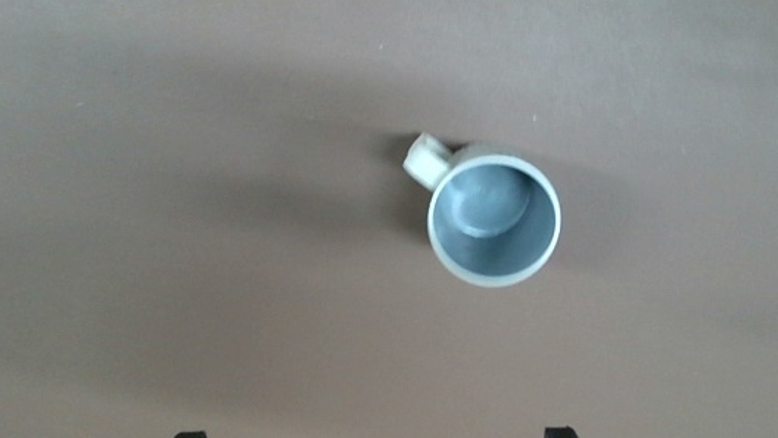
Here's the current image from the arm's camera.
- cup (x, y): <495, 219>
